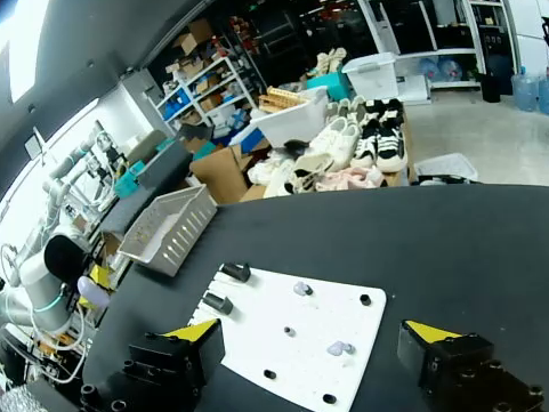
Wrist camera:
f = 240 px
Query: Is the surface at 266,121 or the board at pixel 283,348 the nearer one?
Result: the board at pixel 283,348
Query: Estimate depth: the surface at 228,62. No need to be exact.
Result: 3.0 metres
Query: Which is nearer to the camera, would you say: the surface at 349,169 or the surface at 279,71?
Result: the surface at 349,169
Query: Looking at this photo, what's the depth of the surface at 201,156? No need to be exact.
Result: 3.2 metres
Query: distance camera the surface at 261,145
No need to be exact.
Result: 2.2 metres
